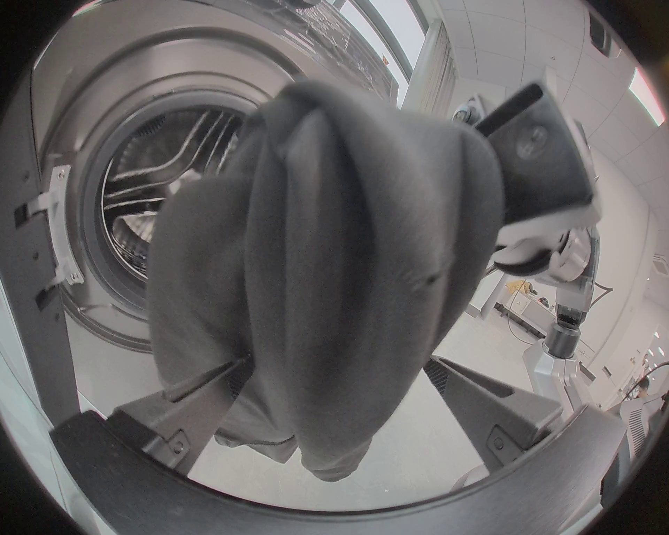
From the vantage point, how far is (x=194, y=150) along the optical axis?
30.9 cm

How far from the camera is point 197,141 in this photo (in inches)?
11.94

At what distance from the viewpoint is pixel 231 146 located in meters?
0.381
